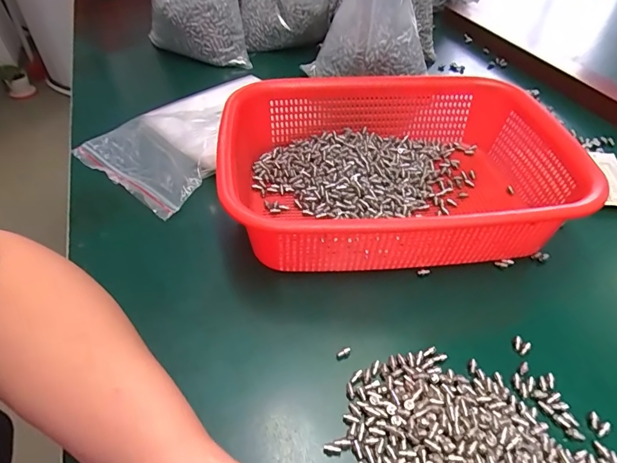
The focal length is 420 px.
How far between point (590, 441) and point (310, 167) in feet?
0.976

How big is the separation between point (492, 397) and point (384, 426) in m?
0.071

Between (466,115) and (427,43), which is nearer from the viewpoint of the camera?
(466,115)

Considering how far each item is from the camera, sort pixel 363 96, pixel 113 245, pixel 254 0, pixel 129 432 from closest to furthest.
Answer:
pixel 129 432
pixel 113 245
pixel 363 96
pixel 254 0

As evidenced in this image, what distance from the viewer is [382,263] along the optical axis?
1.071ft

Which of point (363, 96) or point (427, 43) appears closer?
point (363, 96)

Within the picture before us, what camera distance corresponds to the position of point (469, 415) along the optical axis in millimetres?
248

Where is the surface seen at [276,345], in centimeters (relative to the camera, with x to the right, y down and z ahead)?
(-3.4, 12.0, 43.9)

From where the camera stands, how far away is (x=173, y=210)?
37.1 centimetres

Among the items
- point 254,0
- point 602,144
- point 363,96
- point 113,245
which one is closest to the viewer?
point 113,245

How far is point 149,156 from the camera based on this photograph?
0.439 m

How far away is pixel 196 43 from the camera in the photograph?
0.589 m

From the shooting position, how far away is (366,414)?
25.5 cm

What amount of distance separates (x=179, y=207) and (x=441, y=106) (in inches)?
11.09

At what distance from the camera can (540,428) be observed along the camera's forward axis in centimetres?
24.7

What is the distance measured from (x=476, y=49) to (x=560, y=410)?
0.564 meters

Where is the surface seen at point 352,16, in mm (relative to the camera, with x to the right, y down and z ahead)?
(48, -236, 461)

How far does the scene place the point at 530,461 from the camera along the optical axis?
0.756ft

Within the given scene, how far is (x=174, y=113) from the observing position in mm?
473

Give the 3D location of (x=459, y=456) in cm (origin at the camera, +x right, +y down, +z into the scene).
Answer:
(8.3, 12.4, 22.9)

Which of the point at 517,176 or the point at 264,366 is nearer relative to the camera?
the point at 517,176

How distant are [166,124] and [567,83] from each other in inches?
21.65

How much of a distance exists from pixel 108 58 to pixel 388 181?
2.109 ft
